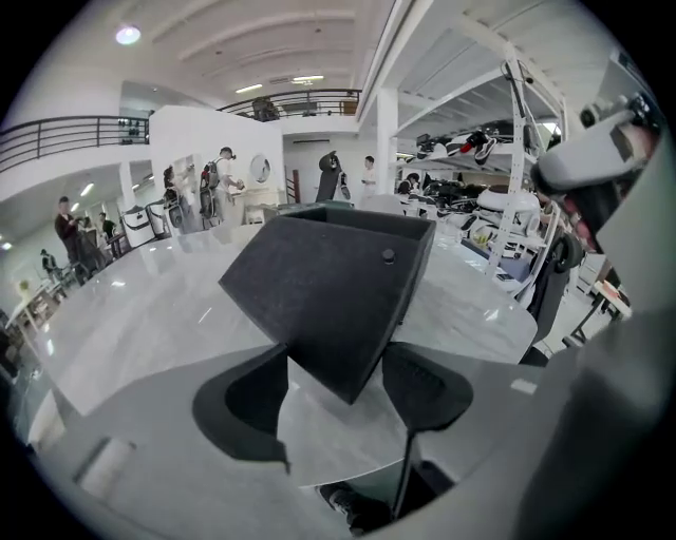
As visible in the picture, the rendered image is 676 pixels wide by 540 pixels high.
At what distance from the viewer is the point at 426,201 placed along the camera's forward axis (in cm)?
120.4

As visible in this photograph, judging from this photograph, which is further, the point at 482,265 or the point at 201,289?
the point at 482,265

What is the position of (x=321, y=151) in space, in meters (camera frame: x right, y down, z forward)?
(-0.530, -3.818, 4.674)

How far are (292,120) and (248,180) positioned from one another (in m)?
2.420

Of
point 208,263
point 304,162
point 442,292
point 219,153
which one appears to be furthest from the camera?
point 304,162

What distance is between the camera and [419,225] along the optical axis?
0.710 feet

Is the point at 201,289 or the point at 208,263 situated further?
the point at 208,263

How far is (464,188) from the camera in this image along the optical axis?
0.977m

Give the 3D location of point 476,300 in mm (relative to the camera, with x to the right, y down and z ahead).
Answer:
(218, 55, 201)

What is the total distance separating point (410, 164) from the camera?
1331mm

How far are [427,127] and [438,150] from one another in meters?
0.737

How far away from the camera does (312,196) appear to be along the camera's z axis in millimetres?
5441

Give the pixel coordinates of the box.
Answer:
(326, 284)

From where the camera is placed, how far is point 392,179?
7.452 feet

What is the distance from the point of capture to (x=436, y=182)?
48.98 inches

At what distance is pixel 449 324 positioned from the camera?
0.554ft

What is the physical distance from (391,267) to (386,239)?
0.85 inches

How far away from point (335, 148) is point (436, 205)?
503.5 centimetres
